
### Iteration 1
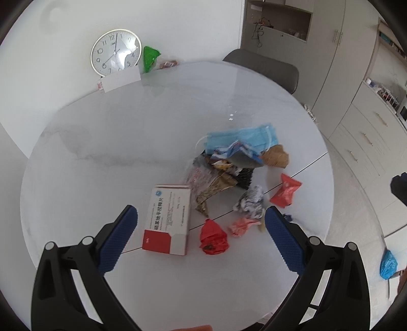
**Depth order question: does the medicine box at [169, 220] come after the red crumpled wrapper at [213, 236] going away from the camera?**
yes


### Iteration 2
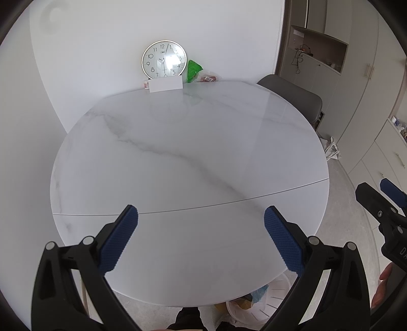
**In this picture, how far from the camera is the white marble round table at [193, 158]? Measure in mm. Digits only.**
470

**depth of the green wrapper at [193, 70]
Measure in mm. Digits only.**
744

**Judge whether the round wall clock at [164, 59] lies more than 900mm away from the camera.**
no

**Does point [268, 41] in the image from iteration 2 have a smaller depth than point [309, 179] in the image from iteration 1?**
no

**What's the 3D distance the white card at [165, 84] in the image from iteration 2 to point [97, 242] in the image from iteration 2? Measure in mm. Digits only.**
837

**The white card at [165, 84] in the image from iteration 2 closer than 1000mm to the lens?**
yes

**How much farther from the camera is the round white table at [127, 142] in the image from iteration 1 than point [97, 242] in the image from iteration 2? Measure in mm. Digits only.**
326

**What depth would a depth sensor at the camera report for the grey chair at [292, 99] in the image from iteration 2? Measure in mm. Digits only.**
747

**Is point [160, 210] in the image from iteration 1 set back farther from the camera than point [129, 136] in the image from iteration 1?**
no

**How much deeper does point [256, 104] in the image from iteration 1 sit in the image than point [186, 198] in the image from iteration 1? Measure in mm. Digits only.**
189

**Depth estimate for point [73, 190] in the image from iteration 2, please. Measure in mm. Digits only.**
388

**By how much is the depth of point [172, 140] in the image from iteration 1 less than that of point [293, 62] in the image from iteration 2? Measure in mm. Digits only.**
1266

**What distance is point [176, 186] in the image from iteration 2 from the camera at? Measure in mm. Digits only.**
410

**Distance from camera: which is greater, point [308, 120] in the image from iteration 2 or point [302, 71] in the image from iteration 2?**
point [302, 71] in the image from iteration 2

